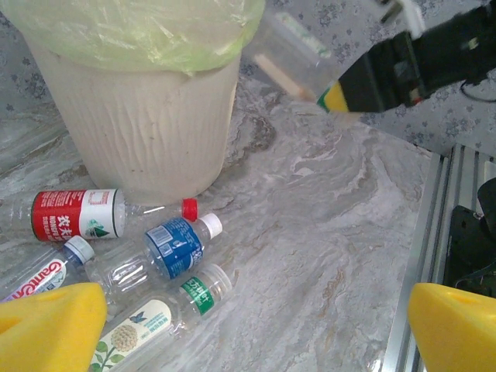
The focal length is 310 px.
Give the lateral move that would center the gripper on the loose red cap at (189, 208).
87 mm to the left

The loose red cap at (189, 208) — how far ahead of the fingertips along the approach axis?
281 mm

